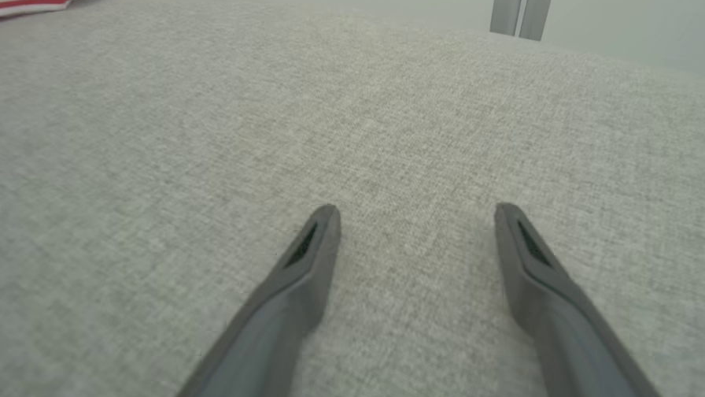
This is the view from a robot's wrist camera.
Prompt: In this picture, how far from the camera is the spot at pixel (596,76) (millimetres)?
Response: About 180 mm.

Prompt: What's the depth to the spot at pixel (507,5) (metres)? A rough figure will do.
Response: About 0.51 m.

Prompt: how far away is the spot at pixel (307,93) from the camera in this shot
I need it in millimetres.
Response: About 174 mm.

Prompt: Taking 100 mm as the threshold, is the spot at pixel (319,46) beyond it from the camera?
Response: Yep.

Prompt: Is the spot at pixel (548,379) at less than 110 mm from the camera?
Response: Yep.

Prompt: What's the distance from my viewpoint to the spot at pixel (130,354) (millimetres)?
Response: About 89 mm.

